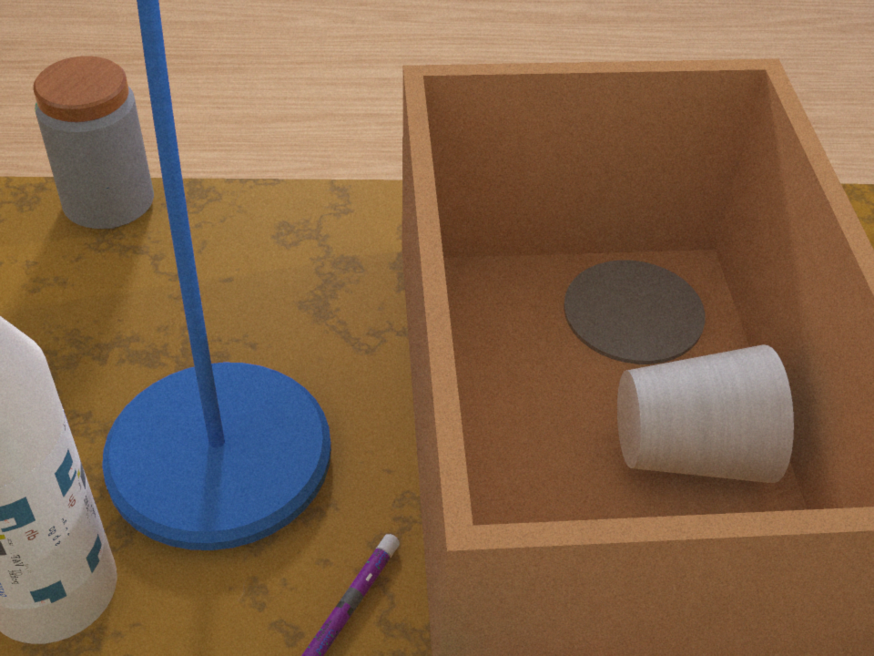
<question>How far does the jar @ (x=94, y=141) lie from the point of view of this shot?
Options: 82.2cm | 131.9cm</question>
<answer>82.2cm</answer>
<question>How much distance separates the camera from the spot at (x=442, y=393)?
Options: 28.0cm | 112.2cm | 56.1cm</question>
<answer>56.1cm</answer>
<question>how far away is the spot at (x=442, y=393) from the jar @ (x=94, y=141)
Options: 76.8cm | 40.1cm</question>
<answer>40.1cm</answer>
